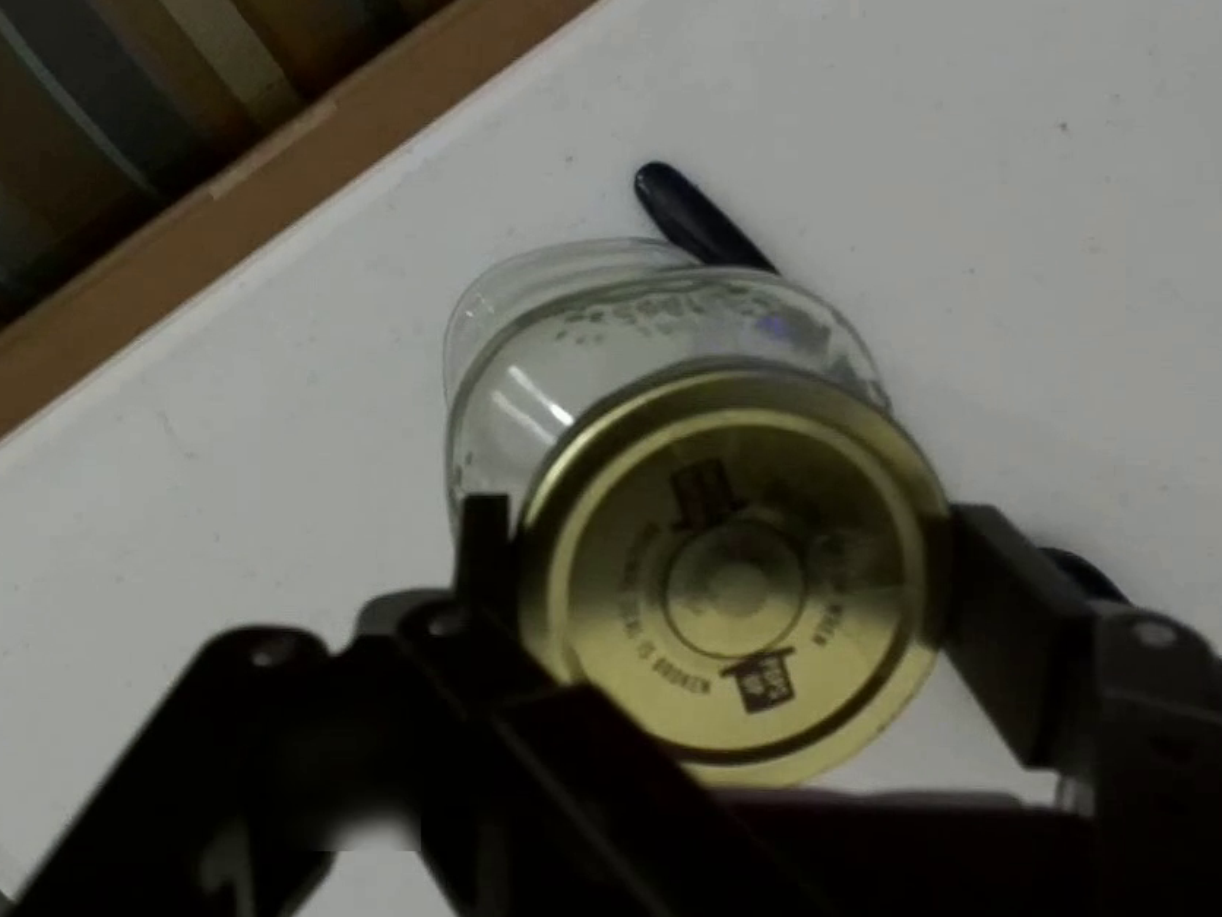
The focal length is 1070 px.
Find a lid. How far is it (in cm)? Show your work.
Pixel: (733, 515)
Endpoints: (566, 438), (918, 684)
Span in pixels = √((918 − 566)² + (684 − 438)²) = 429 px
True span ≈ 6.3 cm
Distance = focal length × true span / span in pixels = 1070 × 6.3 / 429 = 15.7 cm
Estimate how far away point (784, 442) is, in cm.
14.8
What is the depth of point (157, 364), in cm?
31.8
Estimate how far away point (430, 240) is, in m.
0.315
